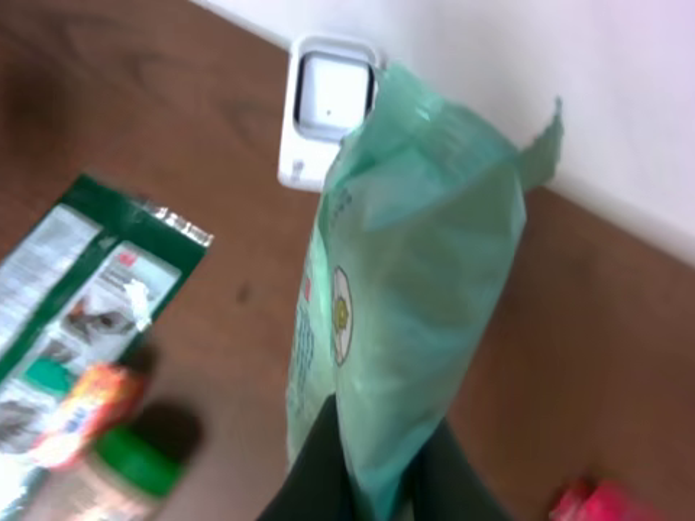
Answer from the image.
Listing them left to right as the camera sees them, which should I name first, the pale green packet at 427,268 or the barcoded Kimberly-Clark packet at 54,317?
the barcoded Kimberly-Clark packet
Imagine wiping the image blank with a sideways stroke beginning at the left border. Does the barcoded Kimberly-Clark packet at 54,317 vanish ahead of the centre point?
yes
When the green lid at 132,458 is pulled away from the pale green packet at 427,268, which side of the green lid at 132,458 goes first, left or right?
left
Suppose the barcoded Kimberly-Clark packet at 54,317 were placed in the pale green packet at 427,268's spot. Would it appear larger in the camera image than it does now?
yes
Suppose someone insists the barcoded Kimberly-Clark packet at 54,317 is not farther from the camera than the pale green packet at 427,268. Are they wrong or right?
wrong
